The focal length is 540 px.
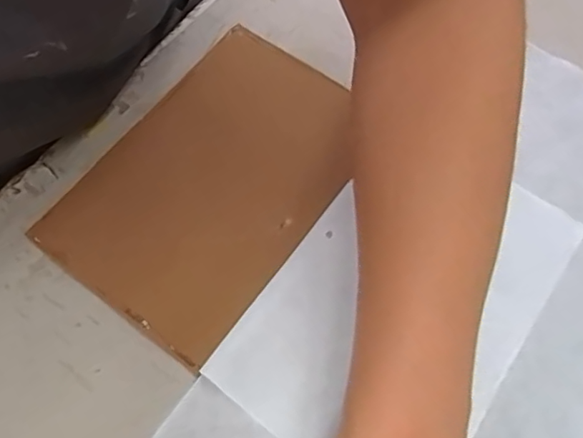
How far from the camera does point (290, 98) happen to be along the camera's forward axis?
1.196 ft

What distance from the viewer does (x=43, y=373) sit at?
0.273 m

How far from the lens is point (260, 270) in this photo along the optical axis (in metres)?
0.307

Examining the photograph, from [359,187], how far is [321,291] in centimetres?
7.2

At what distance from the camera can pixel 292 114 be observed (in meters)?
0.361

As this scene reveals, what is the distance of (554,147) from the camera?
0.363m

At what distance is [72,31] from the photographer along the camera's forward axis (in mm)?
240

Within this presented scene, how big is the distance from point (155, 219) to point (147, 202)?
0.012 meters

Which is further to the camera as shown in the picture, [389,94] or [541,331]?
[541,331]

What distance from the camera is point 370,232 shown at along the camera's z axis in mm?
240

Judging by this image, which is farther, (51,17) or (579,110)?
(579,110)

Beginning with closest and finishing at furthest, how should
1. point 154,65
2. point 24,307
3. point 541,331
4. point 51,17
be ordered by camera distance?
point 51,17
point 24,307
point 541,331
point 154,65

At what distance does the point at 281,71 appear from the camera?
37.0cm

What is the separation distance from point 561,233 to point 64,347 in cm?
28.8

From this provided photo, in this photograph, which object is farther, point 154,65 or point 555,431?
point 154,65

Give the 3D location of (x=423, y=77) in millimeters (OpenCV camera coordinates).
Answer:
(53, -58, 231)

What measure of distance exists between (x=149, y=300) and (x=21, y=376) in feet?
0.254

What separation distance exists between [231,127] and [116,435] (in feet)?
0.643

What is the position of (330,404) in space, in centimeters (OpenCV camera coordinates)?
(1.8, 9.4, 28.5)

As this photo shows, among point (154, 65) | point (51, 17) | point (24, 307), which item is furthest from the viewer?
point (154, 65)

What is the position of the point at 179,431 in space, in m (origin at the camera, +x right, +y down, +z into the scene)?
(-0.056, 0.106, 0.269)

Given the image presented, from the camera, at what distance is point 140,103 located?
34.1 cm

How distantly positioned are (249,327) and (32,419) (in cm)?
12.1
